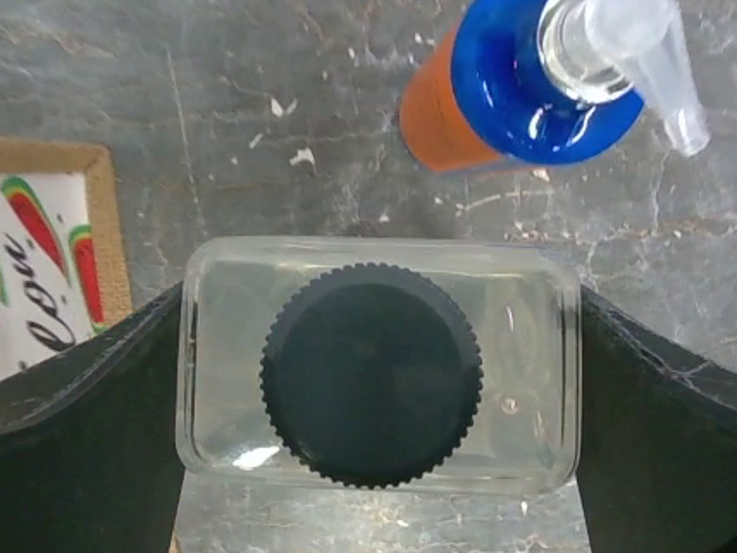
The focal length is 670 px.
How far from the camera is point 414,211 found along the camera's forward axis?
31.1cm

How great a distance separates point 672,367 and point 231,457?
0.242 ft

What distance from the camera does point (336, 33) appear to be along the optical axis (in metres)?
0.299

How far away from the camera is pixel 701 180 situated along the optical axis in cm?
32.0

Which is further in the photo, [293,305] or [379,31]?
[379,31]

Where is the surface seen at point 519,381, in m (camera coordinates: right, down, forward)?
(0.026, 0.018, 0.118)

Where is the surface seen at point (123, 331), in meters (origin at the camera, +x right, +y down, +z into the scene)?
(-0.041, 0.009, 0.114)

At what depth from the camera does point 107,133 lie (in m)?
0.296

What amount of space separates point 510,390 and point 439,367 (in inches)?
0.70

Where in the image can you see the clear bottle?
[526, 312]

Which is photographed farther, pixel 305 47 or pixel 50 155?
pixel 305 47

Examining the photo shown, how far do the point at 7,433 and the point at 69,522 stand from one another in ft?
0.059

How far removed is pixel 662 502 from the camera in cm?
9.2

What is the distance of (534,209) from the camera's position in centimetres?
31.5

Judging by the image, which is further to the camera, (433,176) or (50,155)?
(433,176)

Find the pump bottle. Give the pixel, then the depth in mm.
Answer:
(519, 88), 170 mm

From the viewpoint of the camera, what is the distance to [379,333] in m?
0.108

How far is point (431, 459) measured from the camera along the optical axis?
4.25 inches

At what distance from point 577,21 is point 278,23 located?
0.191 meters
